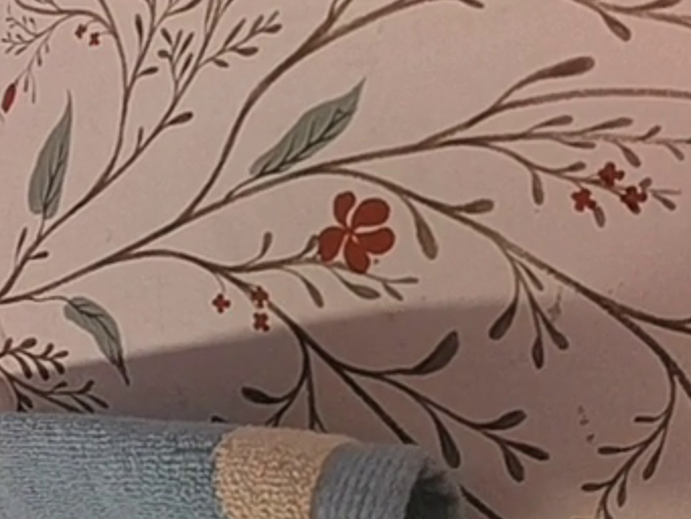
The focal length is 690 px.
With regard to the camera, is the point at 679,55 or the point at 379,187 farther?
the point at 379,187

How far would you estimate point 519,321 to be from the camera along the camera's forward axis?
0.389 ft

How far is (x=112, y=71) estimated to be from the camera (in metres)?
0.161

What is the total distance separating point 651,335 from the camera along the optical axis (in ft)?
0.356

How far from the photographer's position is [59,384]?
170 mm

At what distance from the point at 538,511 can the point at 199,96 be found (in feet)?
0.364

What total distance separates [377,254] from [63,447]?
9.0cm

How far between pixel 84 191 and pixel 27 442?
6.6cm

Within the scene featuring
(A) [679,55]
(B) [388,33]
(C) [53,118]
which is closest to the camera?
(A) [679,55]

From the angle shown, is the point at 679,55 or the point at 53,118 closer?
the point at 679,55

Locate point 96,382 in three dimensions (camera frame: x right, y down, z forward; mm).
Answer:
(-62, 30, 164)

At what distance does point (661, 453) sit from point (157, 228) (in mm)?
115

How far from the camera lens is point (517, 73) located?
118 mm

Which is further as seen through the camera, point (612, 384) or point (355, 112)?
point (355, 112)

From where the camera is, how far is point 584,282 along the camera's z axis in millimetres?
114

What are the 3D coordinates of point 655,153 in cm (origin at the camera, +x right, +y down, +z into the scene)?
(5.2, -1.8, 10.8)

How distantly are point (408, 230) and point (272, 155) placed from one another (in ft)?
0.110

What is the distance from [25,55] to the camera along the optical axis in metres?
0.177

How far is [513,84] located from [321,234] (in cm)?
4.7

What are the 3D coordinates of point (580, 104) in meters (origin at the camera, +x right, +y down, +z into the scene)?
(0.041, -0.027, 0.114)

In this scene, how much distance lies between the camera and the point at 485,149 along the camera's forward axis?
121mm

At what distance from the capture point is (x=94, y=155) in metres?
0.163

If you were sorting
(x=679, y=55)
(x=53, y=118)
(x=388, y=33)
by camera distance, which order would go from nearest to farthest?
(x=679, y=55), (x=388, y=33), (x=53, y=118)
